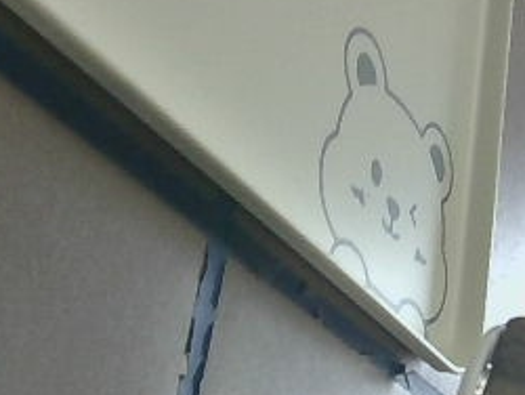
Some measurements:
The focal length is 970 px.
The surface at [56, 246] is 0 cm above the work surface.
